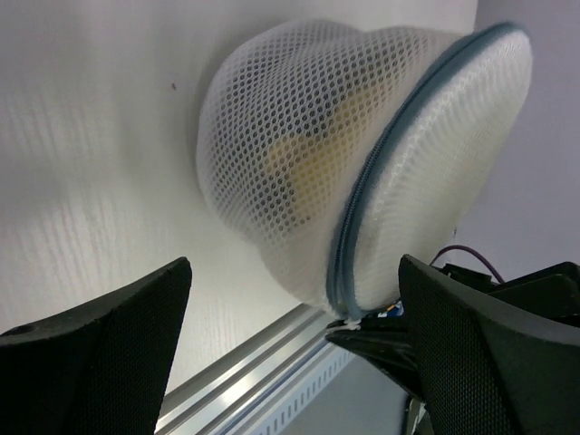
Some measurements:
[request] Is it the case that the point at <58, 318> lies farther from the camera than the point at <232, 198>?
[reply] No
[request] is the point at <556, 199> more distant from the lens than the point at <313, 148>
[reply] Yes
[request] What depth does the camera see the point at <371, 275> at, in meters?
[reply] 0.17
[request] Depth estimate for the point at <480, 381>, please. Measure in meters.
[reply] 0.08
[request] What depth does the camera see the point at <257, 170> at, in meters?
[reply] 0.17
